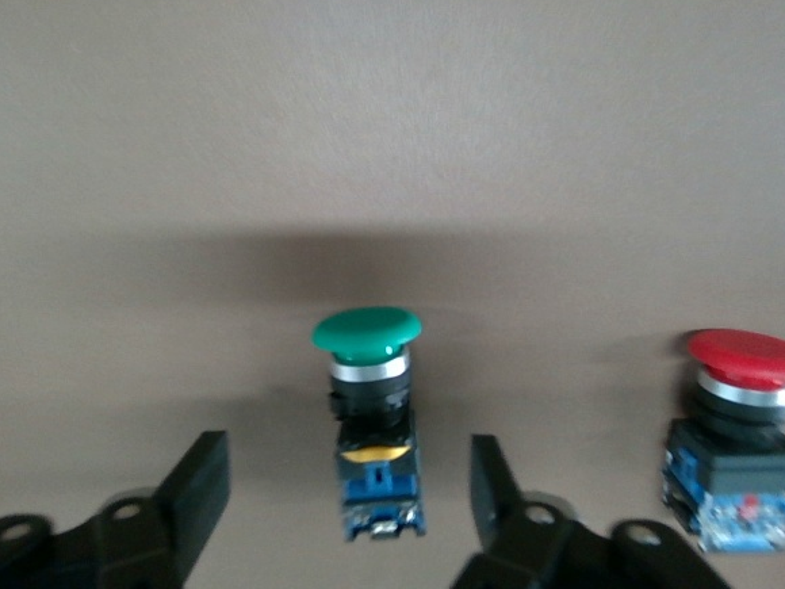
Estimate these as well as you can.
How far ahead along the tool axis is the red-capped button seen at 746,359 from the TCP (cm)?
1.8
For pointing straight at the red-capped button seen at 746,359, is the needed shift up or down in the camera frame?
up
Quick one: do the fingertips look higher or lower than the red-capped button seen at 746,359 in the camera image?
lower
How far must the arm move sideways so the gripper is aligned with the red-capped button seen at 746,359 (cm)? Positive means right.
13.5
